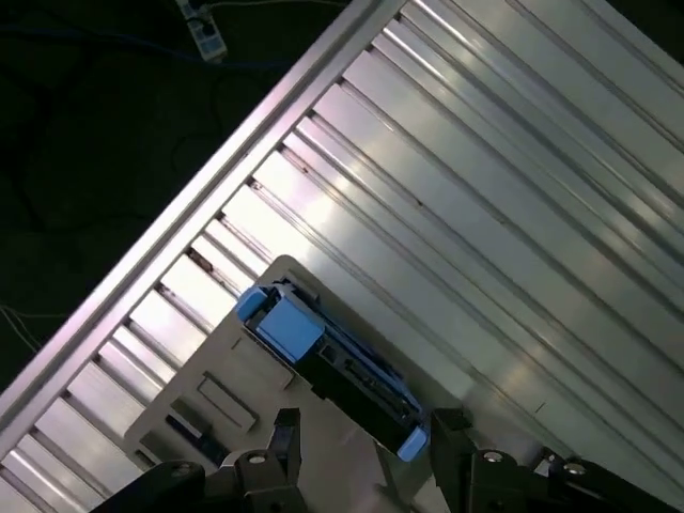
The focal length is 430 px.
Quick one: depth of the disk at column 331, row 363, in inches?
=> Approximately 8.2 inches
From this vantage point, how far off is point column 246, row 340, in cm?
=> Approximately 34.2 centimetres
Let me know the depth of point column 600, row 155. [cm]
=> Approximately 37.9 centimetres
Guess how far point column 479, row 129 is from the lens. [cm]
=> Approximately 37.8 centimetres
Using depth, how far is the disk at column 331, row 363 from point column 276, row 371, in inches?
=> Approximately 5.8 inches
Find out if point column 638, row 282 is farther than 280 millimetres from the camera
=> Yes
